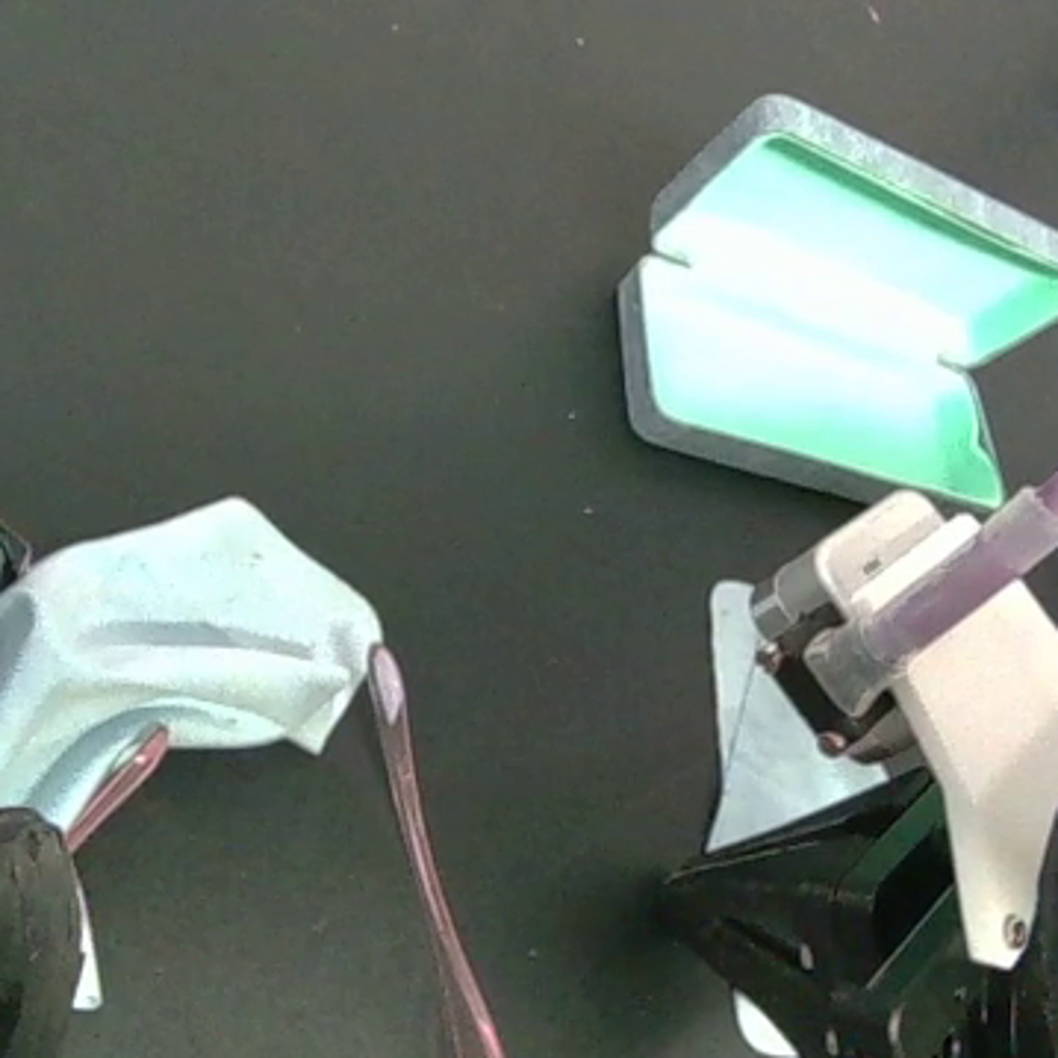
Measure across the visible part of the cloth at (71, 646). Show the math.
Physical span ≈ 4.4 cm
Opposite edges: (46, 561), (108, 773)
Span in the image = √((108 - 46)² + (773 - 561)²) = 221 px
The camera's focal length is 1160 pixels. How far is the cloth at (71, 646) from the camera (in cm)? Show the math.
Distance from the camera = focal length · physical span / span in the image = 1160 · 4.4 / 221 = 23.1 cm
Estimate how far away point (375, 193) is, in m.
0.355
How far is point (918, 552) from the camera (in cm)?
22.2
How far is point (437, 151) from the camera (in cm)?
37.8
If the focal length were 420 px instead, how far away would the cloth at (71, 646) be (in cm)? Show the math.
Distance from the camera = focal length · physical span / span in the image = 420 · 4.4 / 221 = 8.4 cm
